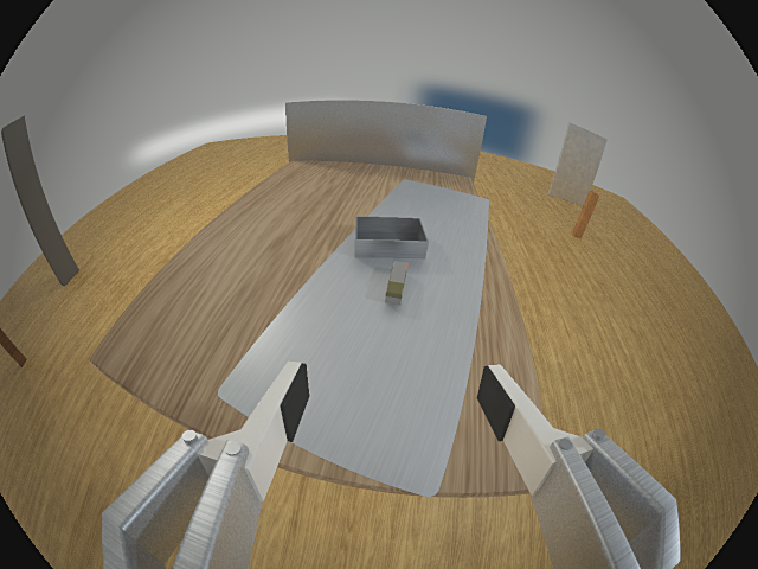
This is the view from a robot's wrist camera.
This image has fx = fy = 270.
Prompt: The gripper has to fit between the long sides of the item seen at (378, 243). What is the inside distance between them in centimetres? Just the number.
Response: 6.7

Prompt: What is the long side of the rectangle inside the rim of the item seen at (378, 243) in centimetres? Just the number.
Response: 9.9

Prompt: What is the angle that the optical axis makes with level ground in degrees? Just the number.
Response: 42

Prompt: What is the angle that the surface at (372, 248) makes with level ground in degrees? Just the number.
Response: 90

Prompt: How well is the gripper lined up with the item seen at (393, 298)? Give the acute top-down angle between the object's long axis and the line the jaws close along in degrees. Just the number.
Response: 80

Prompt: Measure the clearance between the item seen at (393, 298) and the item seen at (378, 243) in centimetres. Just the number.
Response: 3.0

